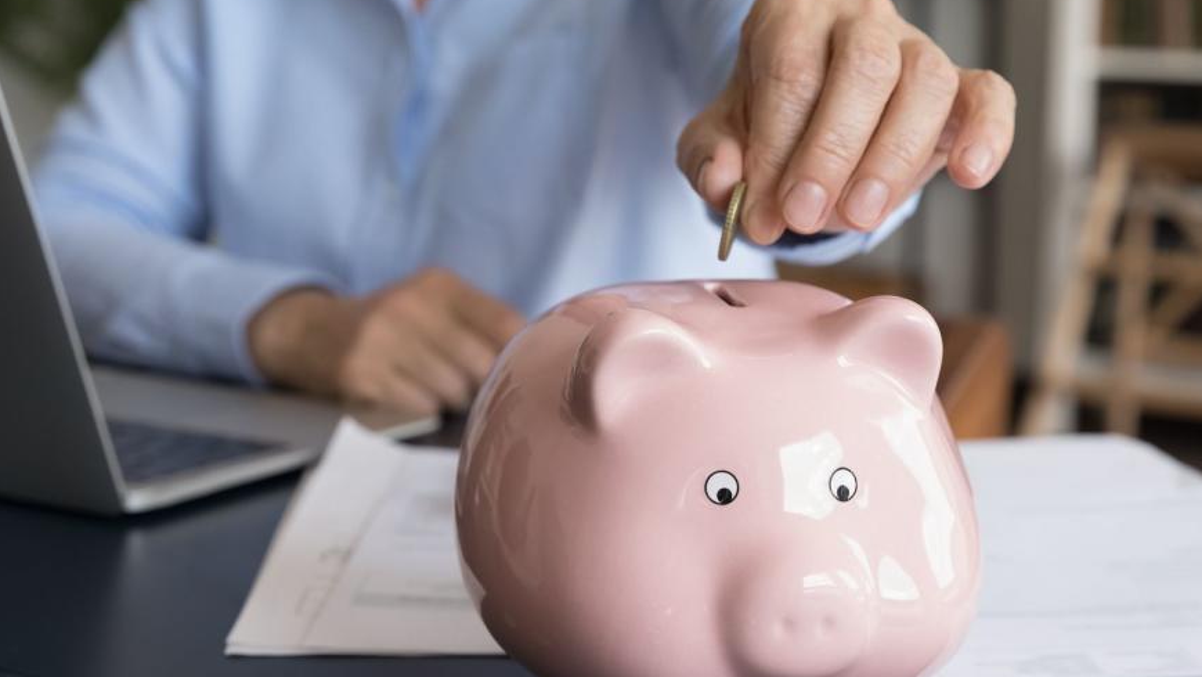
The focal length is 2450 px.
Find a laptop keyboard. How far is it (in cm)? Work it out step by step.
Location: (172, 450)
Edges: (109, 443), (278, 449)
Span in pixels = √((278 - 109)² + (449 - 443)²) = 169 px
True span ≈ 7.6 cm
Distance = focal length × true span / span in pixels = 2450 × 7.6 / 169 = 110.2 cm
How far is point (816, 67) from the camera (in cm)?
89.9
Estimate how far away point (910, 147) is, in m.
0.884
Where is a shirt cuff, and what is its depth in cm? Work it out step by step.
Location: (241, 309)
Edges: (208, 363), (271, 265)
Span in pixels = √((271 - 208)² + (363 - 265)²) = 117 px
True span ≈ 6.1 cm
Distance = focal length × true span / span in pixels = 2450 × 6.1 / 117 = 127.7 cm
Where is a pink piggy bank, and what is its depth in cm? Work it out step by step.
Location: (719, 514)
Edges: (457, 483), (978, 540)
Span in pixels = √((978 - 457)² + (540 - 483)²) = 524 px
True span ≈ 17.1 cm
Distance = focal length × true span / span in pixels = 2450 × 17.1 / 524 = 80.0 cm
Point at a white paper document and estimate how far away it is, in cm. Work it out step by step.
Location: (364, 561)
Edges: (296, 654), (447, 450)
Span in pixels = √((447 - 296)² + (654 - 450)²) = 254 px
True span ≈ 9.9 cm
Distance = focal length × true span / span in pixels = 2450 × 9.9 / 254 = 95.5 cm
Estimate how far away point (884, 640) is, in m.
0.798
